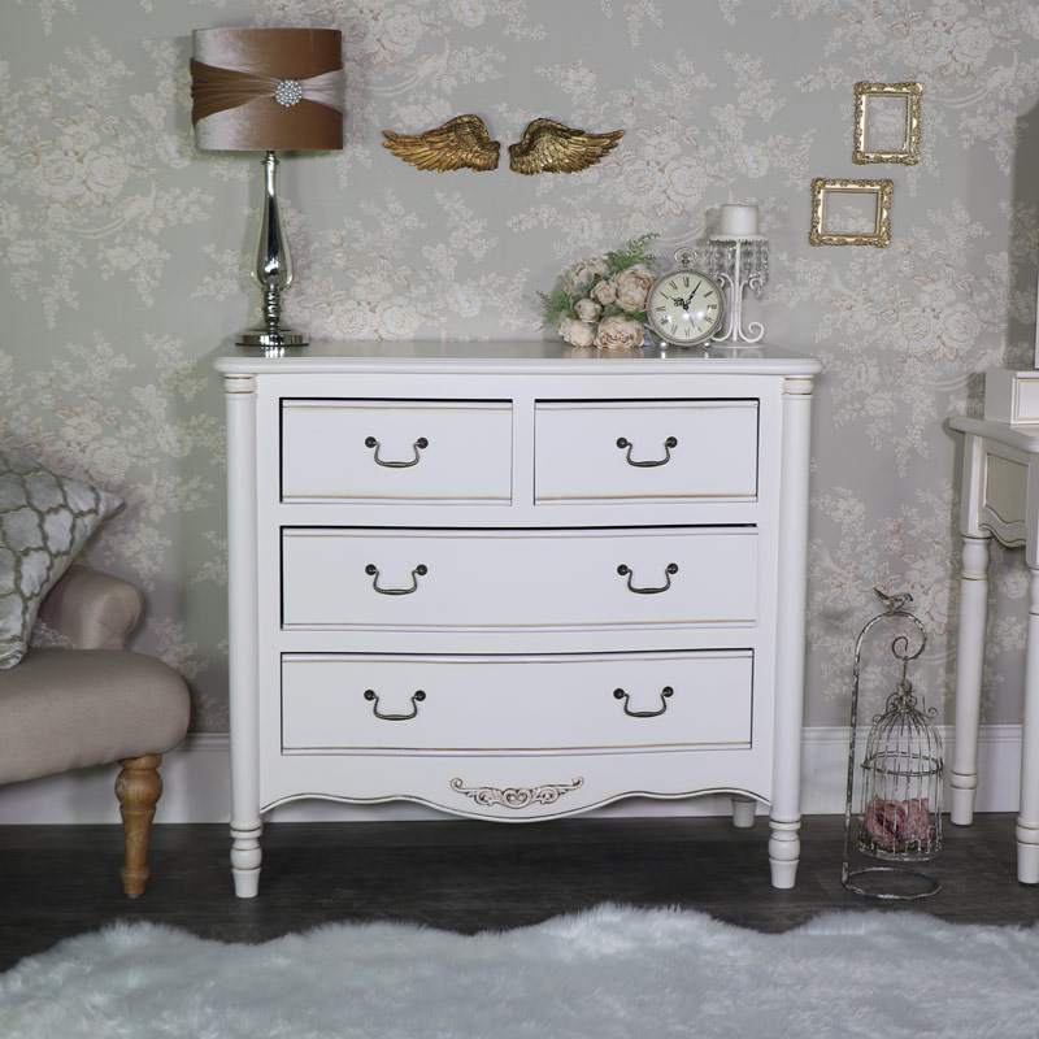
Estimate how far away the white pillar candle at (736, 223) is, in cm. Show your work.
Edge pixels: (718, 221), (759, 221)
Real size ≈ 8.6 cm
Size in pixels = 759 - 718 = 41 px
Focal length ≈ 1280 px
Depth = focal length × real size / size in pixels = 1280 × 8.6 / 41 = 268.5 cm
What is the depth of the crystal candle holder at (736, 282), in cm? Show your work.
Edge pixels: (739, 238), (739, 344)
Real size ≈ 23.5 cm
Size in pixels = 344 - 238 = 106 px
Depth = focal length × real size / size in pixels = 1280 × 23.5 / 106 = 283.8 cm
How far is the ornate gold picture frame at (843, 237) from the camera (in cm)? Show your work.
Edge pixels: (810, 212), (890, 212)
Real size ≈ 18.0 cm
Size in pixels = 890 - 810 = 80 px
Depth = focal length × real size / size in pixels = 1280 × 18.0 / 80 = 288.0 cm
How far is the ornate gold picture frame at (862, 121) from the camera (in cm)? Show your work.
Edge pixels: (887, 83), (887, 164)
Real size ≈ 18.0 cm
Size in pixels = 164 - 83 = 81 px
Depth = focal length × real size / size in pixels = 1280 × 18.0 / 81 = 284.4 cm
